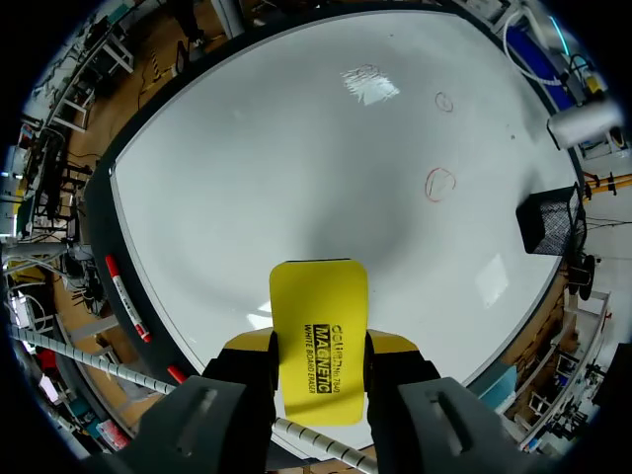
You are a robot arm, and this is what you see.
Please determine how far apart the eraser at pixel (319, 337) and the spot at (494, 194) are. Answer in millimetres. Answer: The distance from the eraser at pixel (319, 337) to the spot at (494, 194) is 263 millimetres.
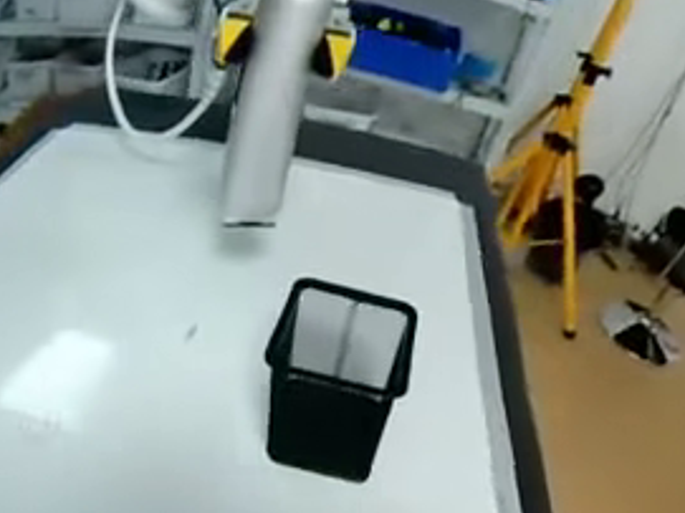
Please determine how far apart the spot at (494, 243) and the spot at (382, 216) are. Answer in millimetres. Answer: The distance from the spot at (494, 243) to the spot at (382, 216) is 134 millimetres.
